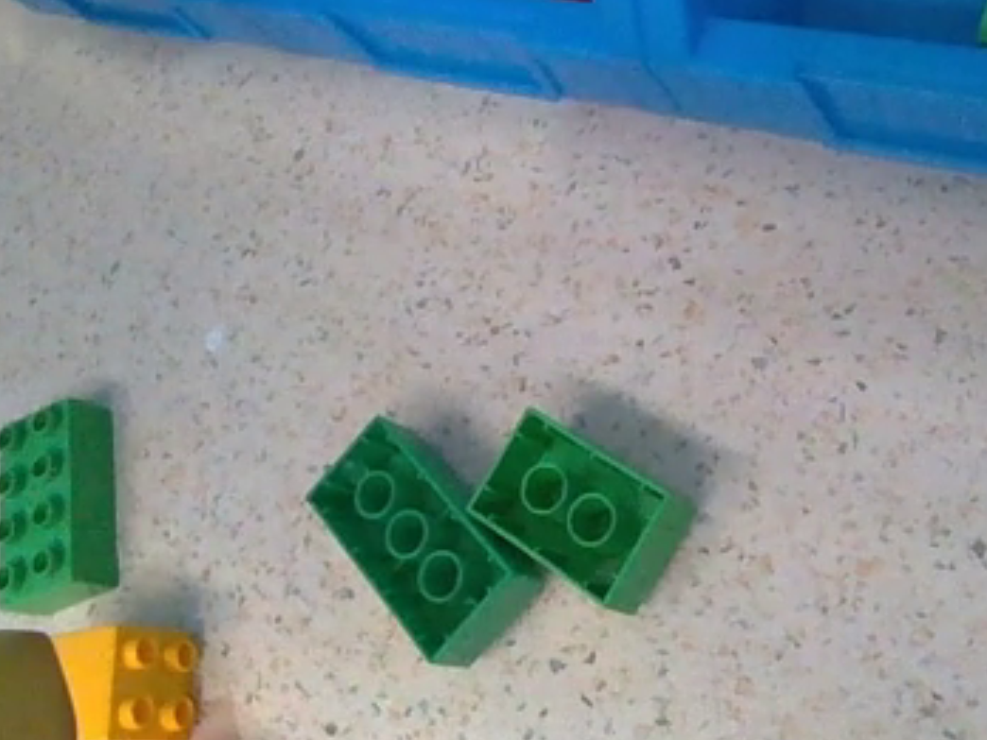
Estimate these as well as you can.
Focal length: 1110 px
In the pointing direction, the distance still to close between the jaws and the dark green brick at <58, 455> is 226 mm.
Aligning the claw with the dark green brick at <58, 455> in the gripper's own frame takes 178 mm left and 139 mm down.
